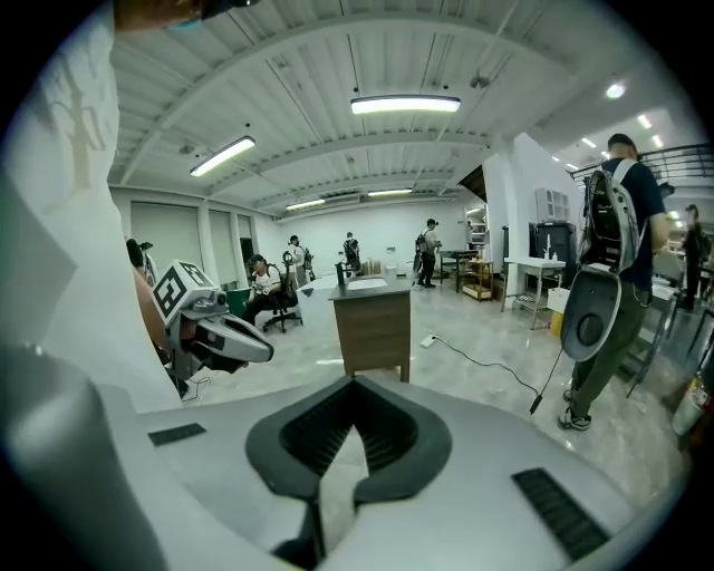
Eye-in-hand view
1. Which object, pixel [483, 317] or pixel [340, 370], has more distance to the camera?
Pixel [483, 317], it's more distant.
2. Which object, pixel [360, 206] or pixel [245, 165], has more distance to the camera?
Pixel [360, 206], it's more distant.
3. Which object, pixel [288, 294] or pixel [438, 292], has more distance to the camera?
Pixel [438, 292], it's more distant.
